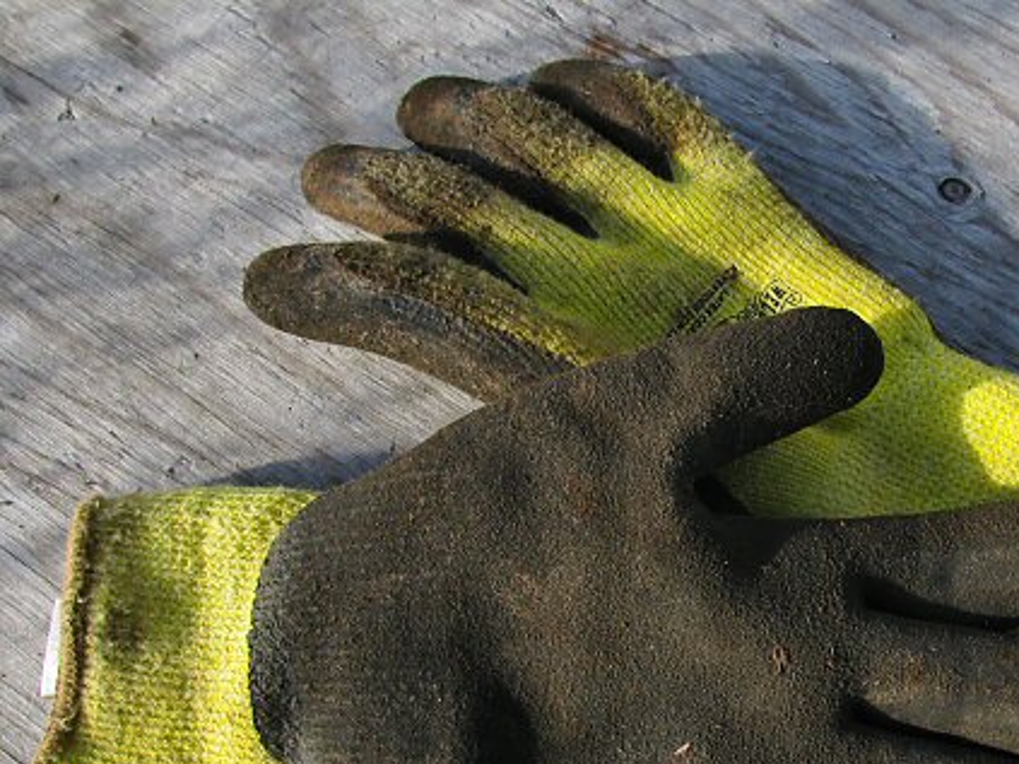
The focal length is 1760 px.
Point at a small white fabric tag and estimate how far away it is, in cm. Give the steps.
Position in the image: (51, 654)
Edges: (46, 695), (56, 598)
Apparent size = √((56 - 46)² + (695 - 598)²) = 98 px
Actual size ≈ 2.2 cm
Distance from the camera = focal length × actual size / apparent size = 1760 × 2.2 / 98 = 39.5 cm
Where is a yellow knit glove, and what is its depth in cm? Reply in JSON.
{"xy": [702, 278], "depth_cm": 41.1}
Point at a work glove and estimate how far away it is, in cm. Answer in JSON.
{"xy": [644, 656], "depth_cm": 37.0}
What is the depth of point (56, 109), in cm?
44.2
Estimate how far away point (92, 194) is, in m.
0.44
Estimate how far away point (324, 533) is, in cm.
38.4
